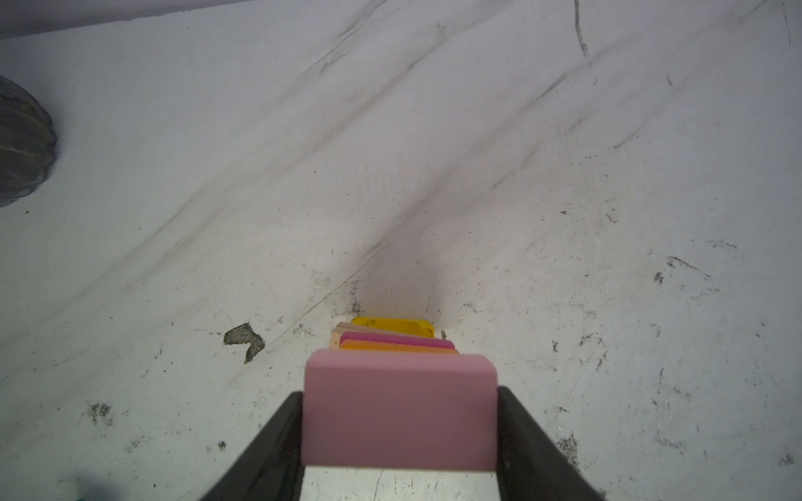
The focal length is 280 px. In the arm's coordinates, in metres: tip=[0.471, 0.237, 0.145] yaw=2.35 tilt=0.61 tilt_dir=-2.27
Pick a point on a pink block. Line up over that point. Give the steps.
Pink block: at (399, 428)
Where the gripper would land: (392, 403)
Error right in the image ≈ 0.003 m
Error up in the image ≈ -0.003 m
Image right, in the arm's axes = (cos(yaw), sin(yaw)) = (cos(2.35), sin(2.35)) = (-0.703, 0.711)
Image up, in the arm's axes = (-sin(yaw), cos(yaw)) = (-0.711, -0.703)
Move = error right * image right + error up * image up = 0.003 * (-0.703, 0.711) + (-0.003) * (-0.711, -0.703) = (0.000, 0.004) m
Target = tip + move = (0.471, 0.237) + (0.000, 0.004) = (0.471, 0.241) m
Distance to move = sqrt(0.000^2 + 0.004^2) = 0.004 m
Lined up before the move (within 0.02 m)? 0.004 < 0.02, so yes
